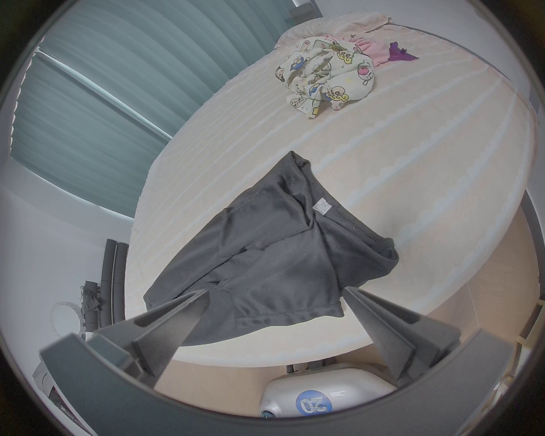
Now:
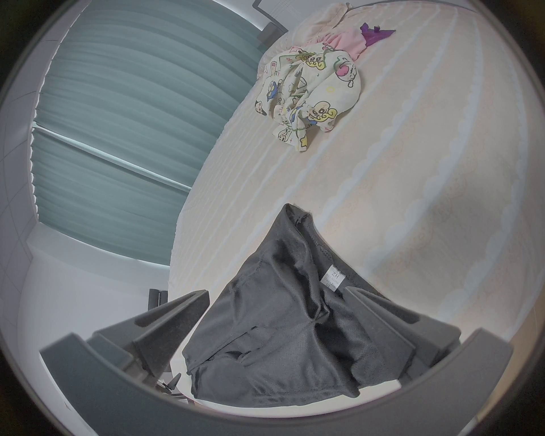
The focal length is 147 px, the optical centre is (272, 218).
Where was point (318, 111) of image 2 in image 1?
[334, 92]
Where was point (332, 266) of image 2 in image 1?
[322, 199]
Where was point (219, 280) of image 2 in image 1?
[203, 216]
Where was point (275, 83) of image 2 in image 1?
[302, 59]
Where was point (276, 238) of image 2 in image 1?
[278, 173]
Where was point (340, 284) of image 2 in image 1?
[327, 211]
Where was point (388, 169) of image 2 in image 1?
[374, 145]
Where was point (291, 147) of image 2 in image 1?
[301, 112]
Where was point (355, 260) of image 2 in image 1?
[340, 196]
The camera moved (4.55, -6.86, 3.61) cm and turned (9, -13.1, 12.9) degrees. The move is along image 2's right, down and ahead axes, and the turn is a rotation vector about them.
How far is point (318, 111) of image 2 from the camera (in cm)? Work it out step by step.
Same point in image 1: (334, 92)
Lens distortion: too large to triangulate
Depth ~ 18.8 cm
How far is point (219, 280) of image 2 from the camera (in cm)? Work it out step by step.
Same point in image 1: (203, 216)
Lens distortion: too large to triangulate
Depth ~ 31.7 cm
